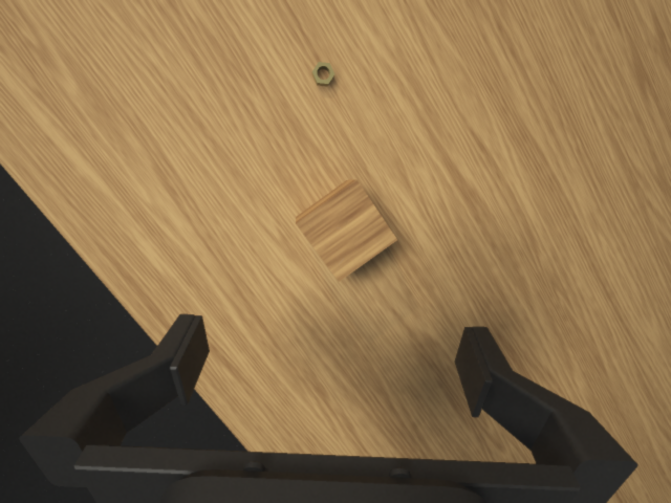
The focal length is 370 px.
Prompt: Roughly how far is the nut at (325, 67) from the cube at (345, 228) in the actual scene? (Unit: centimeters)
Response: ~11.0 cm

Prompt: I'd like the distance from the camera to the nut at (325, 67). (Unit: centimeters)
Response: Maybe 24.4 cm.

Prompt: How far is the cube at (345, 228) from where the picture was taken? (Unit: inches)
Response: It's 8.8 in away.

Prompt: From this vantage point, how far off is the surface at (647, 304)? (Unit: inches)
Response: 12.1 in or so.

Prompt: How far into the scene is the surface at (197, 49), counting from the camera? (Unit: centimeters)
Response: About 23.8 cm from the camera.

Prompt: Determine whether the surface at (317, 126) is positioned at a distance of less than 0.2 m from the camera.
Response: No.

